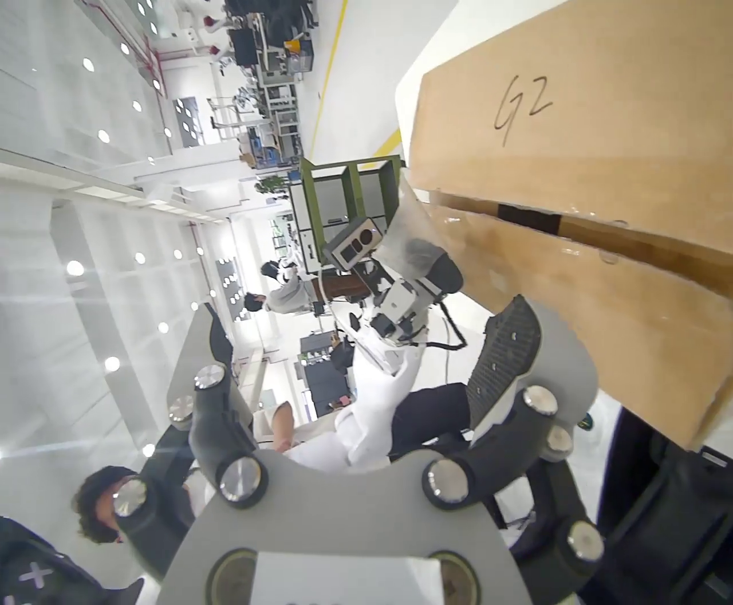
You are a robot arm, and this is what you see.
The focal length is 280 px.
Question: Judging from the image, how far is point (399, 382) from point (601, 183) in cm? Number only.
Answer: 39.1

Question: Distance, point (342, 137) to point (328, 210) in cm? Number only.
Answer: 169.4

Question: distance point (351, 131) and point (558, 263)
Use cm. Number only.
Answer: 319.6

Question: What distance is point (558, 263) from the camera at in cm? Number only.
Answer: 17.2

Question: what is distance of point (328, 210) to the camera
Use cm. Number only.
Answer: 208.3

